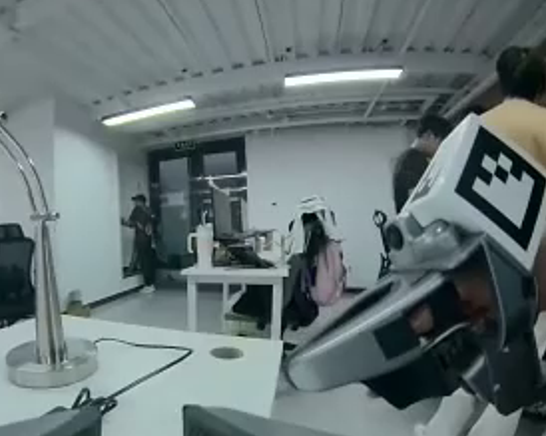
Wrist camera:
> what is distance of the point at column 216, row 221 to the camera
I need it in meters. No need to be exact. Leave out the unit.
2.0
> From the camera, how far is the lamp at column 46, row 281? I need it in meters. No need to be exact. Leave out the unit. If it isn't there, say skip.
0.3
